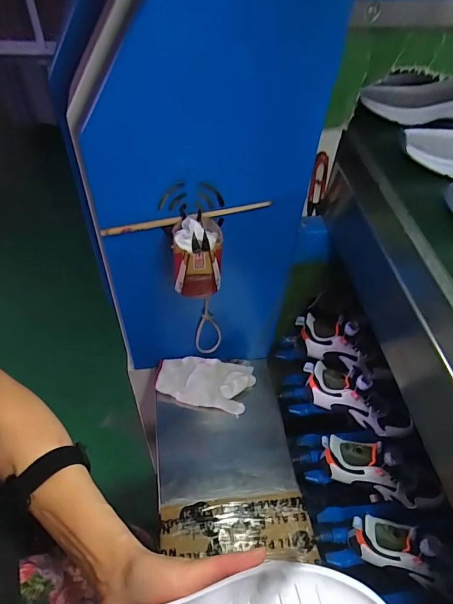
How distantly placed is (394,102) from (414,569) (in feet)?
2.272

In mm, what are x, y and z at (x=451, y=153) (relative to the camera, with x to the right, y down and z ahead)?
(287, -179, 571)

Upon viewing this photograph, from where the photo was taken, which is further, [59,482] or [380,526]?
[380,526]

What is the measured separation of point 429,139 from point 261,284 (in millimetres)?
302

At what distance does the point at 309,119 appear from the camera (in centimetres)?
66.8

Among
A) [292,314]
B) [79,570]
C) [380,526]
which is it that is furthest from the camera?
[292,314]

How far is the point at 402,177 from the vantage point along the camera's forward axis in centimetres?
60.1

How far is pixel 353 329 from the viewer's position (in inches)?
31.01

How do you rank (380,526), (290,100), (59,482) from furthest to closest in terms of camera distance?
1. (290,100)
2. (380,526)
3. (59,482)

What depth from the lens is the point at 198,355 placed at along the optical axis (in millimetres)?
764

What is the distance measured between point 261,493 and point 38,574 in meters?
0.386

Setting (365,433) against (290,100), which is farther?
(365,433)

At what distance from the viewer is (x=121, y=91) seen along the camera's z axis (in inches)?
22.51

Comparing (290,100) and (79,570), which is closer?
(79,570)

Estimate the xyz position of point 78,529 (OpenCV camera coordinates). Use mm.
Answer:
(-122, 186, 286)

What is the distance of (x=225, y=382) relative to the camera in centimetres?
73.4

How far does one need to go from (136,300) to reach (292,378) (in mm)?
357

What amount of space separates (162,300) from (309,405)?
0.352 m

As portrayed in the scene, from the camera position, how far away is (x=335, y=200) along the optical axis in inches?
24.40

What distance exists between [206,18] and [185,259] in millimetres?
232

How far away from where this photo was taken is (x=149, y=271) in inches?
28.32

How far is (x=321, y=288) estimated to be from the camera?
73.8cm

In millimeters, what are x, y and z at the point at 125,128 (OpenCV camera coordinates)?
(-152, -244, 643)
